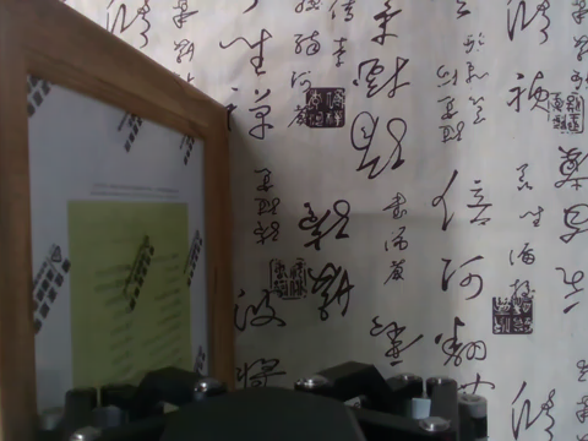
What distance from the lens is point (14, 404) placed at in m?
0.17

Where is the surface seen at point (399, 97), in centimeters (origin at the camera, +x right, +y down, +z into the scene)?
(8.1, -9.4, 42.7)

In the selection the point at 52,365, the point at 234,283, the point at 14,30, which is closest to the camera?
the point at 14,30

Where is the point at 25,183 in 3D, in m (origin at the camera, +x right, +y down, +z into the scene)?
(-0.089, -0.012, 0.180)

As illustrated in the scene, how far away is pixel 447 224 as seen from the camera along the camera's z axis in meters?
0.43

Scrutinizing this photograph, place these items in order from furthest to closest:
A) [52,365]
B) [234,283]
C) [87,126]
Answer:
1. [234,283]
2. [87,126]
3. [52,365]

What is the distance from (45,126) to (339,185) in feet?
0.86

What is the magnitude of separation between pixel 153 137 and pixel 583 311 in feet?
1.15

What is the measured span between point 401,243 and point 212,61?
0.656 ft

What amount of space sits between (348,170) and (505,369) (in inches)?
7.65

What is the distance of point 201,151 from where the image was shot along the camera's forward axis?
1.266 ft

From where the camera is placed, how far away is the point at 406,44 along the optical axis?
42.7 cm

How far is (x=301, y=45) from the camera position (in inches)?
16.60

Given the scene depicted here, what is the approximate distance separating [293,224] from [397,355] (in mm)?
129

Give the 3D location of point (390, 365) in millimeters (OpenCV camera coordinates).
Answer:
(74, 111, 430)

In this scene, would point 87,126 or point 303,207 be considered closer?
point 87,126

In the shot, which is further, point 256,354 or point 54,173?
point 256,354

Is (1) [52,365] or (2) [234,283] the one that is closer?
(1) [52,365]

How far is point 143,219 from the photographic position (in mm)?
288

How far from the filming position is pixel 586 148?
43.7cm

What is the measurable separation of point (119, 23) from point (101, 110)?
20.8 cm

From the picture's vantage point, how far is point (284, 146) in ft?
1.39

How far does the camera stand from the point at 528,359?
17.19 inches
